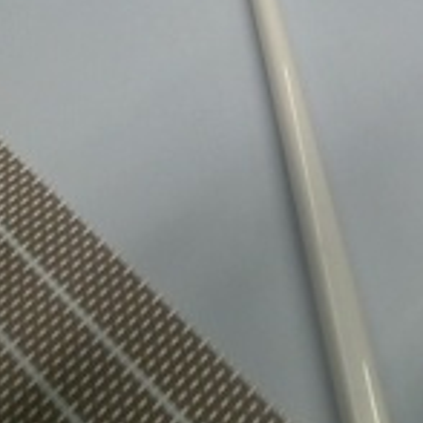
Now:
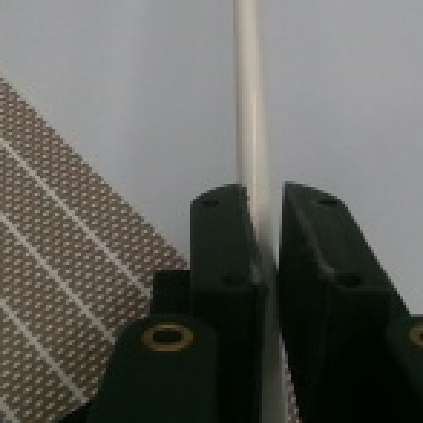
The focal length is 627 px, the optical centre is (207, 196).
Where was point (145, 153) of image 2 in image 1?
[60, 115]
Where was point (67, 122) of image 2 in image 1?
out of view
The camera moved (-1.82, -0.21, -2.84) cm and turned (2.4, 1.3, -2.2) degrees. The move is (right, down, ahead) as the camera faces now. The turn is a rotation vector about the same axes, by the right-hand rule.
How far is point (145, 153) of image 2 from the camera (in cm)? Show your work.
Match in image 1: (60, 115)
Lens distortion: small
Corrected for the turn = (60, 115) rotated by (-2.4, -1.3, 2.2) degrees = (48, 135)
Shift in x = 48 - 145 = -97 px
Pixels from centre = 48 - 207 = -159 px
Depth = (focal length × move right - pixels from centre × move ahead) / shift = (627 × (-1.82) - (-159) × (-2.84)) / (-97) = (-1141.14 - 451.56) / (-97) = -1592.7 / (-97) = 16.4 cm
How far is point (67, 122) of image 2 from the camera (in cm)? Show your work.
Match in image 1: out of view, so can't triangulate
Depth by eye ≈ 16.8 cm
